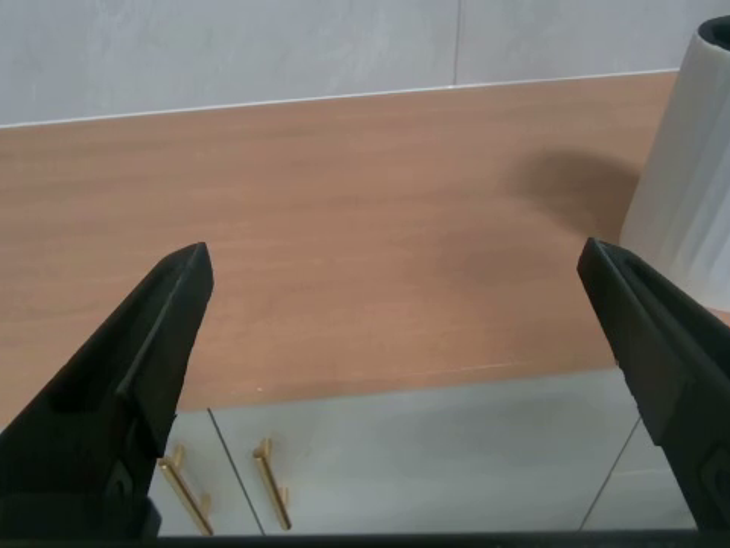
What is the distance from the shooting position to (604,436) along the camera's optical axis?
495mm

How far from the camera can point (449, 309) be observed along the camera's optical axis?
43.2 centimetres

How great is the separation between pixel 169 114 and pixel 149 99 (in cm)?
3.8

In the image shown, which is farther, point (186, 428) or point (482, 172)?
point (482, 172)

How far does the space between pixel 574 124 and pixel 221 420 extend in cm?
62.5

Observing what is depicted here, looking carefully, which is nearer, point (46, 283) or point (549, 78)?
point (46, 283)

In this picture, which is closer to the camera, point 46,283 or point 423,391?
point 423,391

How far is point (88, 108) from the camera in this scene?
79.1cm

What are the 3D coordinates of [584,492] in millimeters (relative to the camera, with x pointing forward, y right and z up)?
(597, 271, -269)

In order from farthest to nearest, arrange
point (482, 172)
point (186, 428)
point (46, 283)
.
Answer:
point (482, 172) > point (46, 283) > point (186, 428)

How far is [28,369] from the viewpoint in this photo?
40.0 cm

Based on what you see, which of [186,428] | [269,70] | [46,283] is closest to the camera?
[186,428]

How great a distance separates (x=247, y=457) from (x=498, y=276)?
282 millimetres

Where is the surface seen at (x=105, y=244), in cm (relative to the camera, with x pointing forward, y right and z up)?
(52.8, -28.2, 3.2)

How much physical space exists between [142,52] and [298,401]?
644 mm

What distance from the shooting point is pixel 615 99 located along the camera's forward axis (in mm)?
779

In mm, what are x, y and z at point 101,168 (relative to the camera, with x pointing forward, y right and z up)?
(664, -360, 145)

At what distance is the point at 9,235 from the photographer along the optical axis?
550mm

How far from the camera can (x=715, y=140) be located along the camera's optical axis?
0.36 metres

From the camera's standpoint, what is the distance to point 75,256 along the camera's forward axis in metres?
0.51

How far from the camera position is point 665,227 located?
41.6cm

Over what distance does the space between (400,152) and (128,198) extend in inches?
13.82

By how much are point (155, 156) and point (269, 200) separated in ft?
0.73
